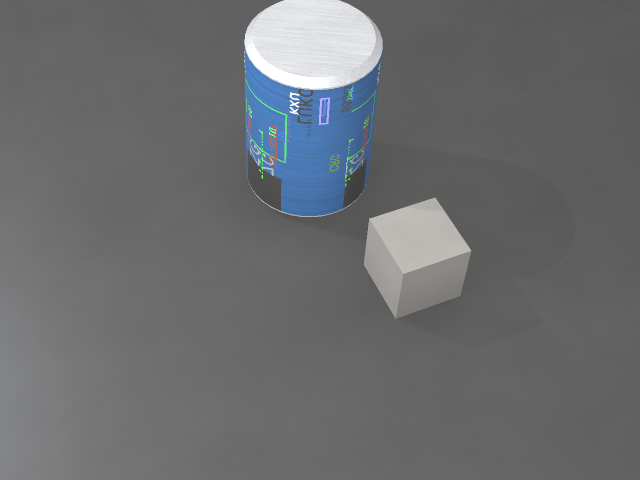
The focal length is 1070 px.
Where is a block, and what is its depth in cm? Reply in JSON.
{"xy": [416, 257], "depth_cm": 56.4}
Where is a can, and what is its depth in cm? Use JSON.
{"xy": [310, 104], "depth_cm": 55.6}
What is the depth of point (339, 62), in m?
0.555
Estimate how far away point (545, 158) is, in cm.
67.0
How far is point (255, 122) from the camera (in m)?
0.589
